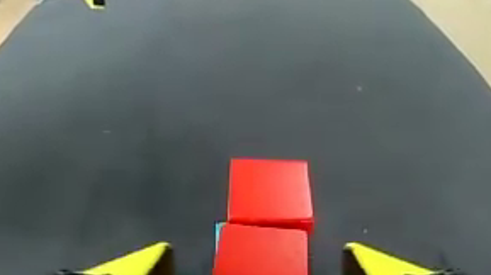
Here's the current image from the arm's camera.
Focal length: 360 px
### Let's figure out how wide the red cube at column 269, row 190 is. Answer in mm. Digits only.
29

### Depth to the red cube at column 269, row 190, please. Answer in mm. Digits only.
129

